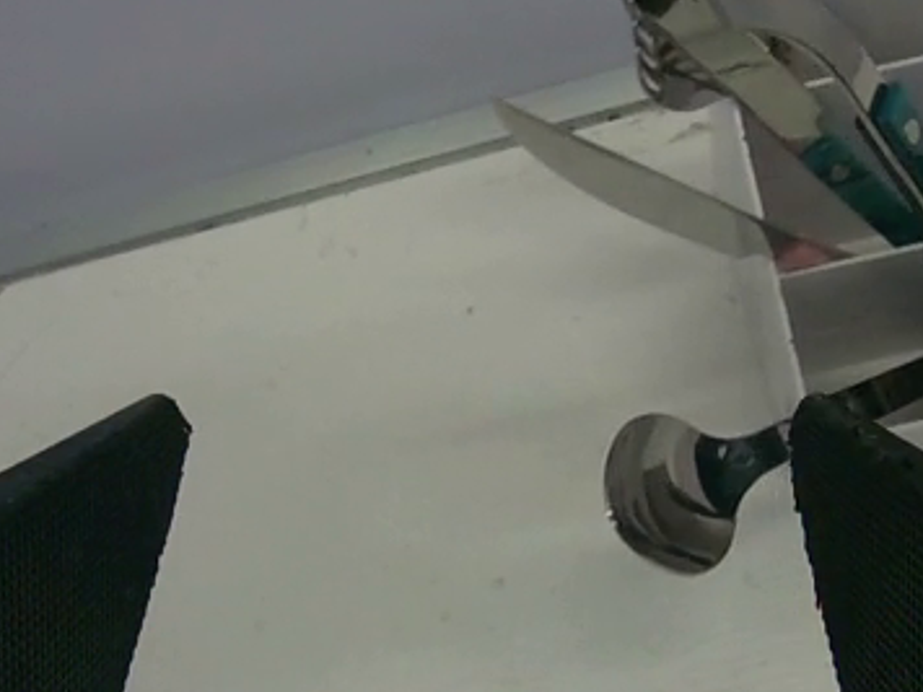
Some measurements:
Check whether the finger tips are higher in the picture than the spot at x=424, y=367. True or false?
False.
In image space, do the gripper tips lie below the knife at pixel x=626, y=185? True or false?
True.
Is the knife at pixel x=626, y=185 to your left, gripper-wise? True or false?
False.
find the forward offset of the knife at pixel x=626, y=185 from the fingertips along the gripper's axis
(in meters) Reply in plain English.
In the pointing direction, the distance still to close between the jaws and the knife at pixel x=626, y=185 is 0.112 meters.
